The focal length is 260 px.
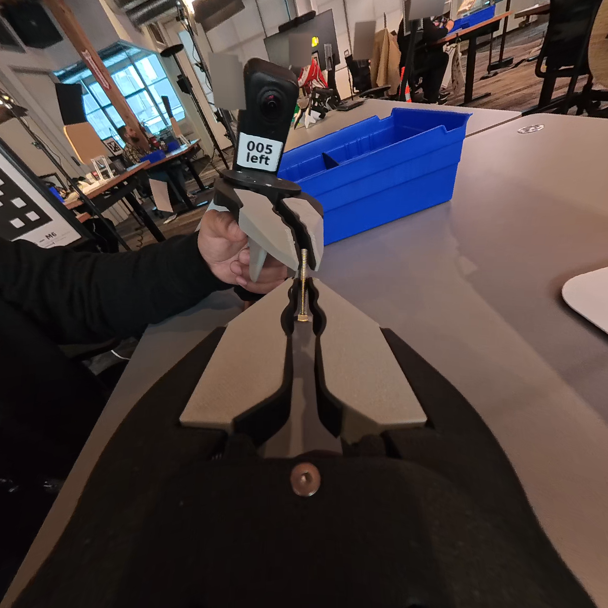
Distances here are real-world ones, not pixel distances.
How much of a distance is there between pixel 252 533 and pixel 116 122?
253.64 inches

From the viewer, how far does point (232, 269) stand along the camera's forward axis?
0.822 ft

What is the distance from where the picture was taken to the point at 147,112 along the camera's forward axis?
16.311 feet

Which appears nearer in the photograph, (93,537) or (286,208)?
(93,537)

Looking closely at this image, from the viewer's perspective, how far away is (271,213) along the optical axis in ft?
0.583

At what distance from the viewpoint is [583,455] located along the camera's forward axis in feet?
0.451

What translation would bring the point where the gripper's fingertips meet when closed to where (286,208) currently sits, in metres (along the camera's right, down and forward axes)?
(-0.013, -0.060, 0.045)

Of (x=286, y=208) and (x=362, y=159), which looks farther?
(x=362, y=159)

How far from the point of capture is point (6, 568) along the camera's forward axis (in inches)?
10.13

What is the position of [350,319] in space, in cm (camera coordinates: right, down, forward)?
(1.8, 0.6, 10.0)

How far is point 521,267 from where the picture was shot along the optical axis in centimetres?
24.1

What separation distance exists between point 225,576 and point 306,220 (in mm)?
176

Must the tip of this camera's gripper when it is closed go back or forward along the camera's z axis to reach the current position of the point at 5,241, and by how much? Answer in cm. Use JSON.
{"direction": "forward", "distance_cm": 18.2}

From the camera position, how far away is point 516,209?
0.306m

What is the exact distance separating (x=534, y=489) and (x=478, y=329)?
4.34 inches

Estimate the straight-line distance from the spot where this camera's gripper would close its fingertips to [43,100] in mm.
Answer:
5883

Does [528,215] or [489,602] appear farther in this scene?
[528,215]

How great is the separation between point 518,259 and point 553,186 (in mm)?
158

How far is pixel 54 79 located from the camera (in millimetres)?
3977

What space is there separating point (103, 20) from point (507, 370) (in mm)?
6385

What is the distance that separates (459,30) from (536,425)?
448.0 centimetres

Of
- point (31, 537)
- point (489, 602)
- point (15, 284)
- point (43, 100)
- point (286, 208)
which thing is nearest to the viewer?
point (489, 602)

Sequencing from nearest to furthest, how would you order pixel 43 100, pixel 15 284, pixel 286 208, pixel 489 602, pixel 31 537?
pixel 489 602, pixel 286 208, pixel 31 537, pixel 15 284, pixel 43 100

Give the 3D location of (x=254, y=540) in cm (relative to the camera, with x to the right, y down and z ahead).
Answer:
(-0.8, 3.9, 4.2)

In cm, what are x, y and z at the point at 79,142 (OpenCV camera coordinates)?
(-163.6, -118.1, 186.0)

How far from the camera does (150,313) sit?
1.180ft

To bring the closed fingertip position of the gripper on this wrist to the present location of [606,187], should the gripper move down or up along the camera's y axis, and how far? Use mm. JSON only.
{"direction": "up", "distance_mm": 115}
